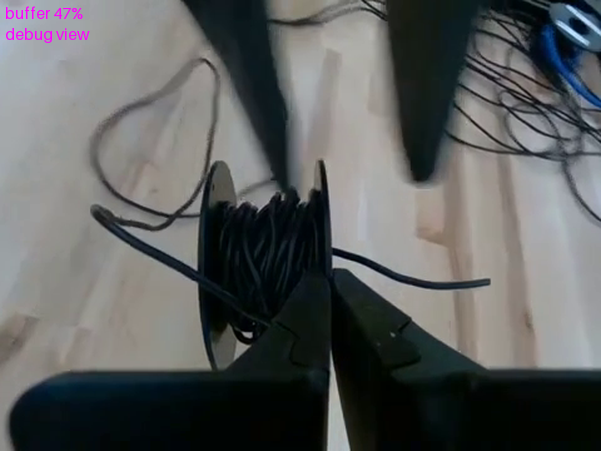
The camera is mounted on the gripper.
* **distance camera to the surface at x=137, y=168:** 24.5 cm
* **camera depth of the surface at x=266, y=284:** 12.0 cm
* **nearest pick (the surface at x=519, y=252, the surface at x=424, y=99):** the surface at x=424, y=99
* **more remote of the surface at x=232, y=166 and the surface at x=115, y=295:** the surface at x=232, y=166
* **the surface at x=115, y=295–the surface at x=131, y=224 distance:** 4.1 cm
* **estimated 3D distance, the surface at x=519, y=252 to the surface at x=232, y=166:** 21.9 cm
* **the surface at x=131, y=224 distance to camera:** 22.7 cm
